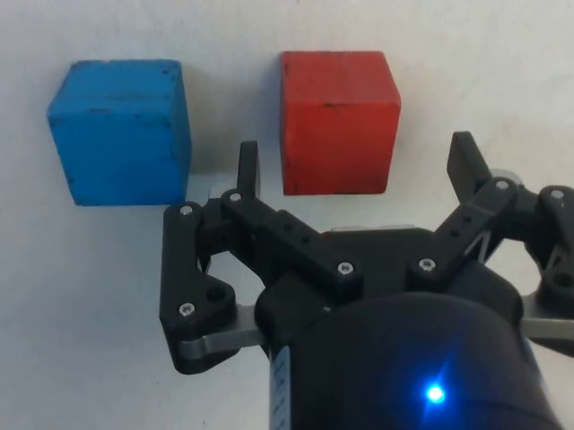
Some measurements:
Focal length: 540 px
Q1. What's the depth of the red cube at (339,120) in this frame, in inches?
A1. 9.0

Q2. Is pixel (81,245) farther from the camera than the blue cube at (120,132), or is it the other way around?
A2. pixel (81,245)

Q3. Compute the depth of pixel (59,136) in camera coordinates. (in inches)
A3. 8.9

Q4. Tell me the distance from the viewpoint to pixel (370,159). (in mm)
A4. 243

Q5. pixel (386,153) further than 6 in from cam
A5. yep

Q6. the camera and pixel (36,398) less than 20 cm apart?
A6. nope

